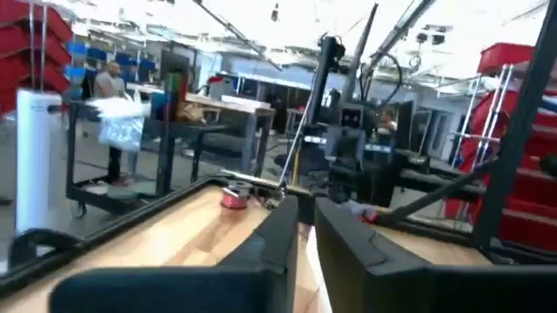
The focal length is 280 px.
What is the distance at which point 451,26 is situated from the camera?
4004mm

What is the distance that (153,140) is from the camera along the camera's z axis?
186.1 centimetres

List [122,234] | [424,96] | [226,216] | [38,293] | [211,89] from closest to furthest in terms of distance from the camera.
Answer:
1. [38,293]
2. [122,234]
3. [226,216]
4. [211,89]
5. [424,96]

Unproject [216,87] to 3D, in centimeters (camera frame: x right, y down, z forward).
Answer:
(-71.3, -78.8, 310.0)

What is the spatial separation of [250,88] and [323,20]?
1.53m

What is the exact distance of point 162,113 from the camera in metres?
1.85

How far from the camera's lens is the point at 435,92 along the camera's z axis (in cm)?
407.2

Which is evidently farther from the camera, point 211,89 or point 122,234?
point 211,89

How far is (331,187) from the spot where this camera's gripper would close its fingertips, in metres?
0.68

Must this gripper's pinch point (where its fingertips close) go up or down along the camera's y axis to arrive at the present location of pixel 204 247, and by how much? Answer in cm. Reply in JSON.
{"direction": "down", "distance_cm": 13.8}

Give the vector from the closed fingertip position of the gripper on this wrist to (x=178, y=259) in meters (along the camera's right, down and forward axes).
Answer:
(-0.174, 0.143, 0.340)

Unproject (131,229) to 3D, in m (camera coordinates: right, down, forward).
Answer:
(-0.272, 0.128, 0.511)

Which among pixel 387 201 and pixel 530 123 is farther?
pixel 387 201

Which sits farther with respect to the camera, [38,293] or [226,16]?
[226,16]

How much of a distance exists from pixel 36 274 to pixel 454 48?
499.1 cm

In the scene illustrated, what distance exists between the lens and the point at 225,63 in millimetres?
4466

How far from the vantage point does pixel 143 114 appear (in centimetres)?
182.3

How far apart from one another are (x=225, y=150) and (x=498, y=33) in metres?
4.00

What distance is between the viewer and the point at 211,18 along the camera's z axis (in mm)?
4392

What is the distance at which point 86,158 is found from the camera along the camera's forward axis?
2.55m

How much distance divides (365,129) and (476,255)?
420mm

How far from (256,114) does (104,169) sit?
4.952 ft

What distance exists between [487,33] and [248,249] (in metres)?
5.08

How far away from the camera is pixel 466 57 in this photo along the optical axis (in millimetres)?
4028

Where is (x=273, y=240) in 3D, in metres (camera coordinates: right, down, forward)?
(-0.002, 0.020, 0.070)

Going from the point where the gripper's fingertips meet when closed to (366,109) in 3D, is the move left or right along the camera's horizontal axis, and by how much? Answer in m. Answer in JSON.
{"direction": "right", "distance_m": 0.179}

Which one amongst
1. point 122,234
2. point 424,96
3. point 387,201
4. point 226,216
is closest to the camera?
point 122,234
